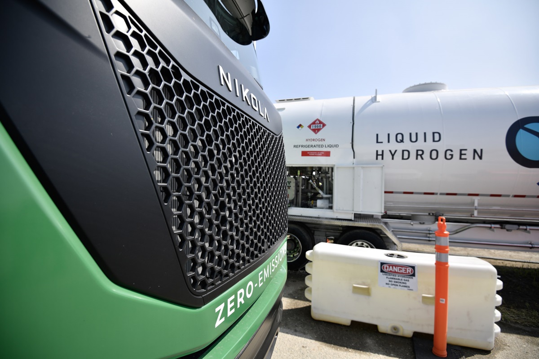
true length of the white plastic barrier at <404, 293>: 1.8 meters
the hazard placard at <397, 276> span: 0.4 meters
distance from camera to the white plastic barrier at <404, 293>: 2.9 meters
